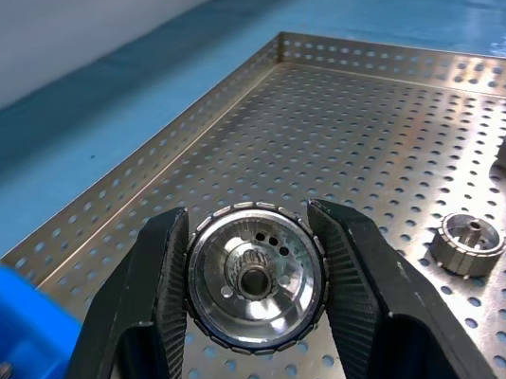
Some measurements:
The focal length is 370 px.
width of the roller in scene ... 3.1 cm
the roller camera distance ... 8.4 cm
